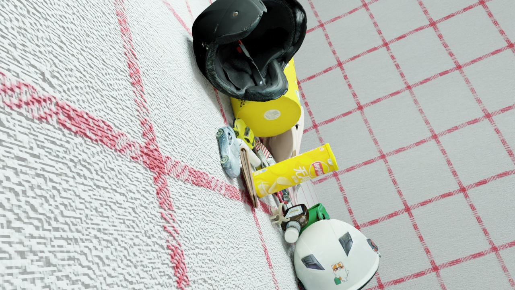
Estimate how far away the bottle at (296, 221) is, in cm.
105.4
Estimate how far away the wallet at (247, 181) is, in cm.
82.5
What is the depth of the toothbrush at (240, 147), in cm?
91.6
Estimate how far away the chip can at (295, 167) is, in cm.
92.3
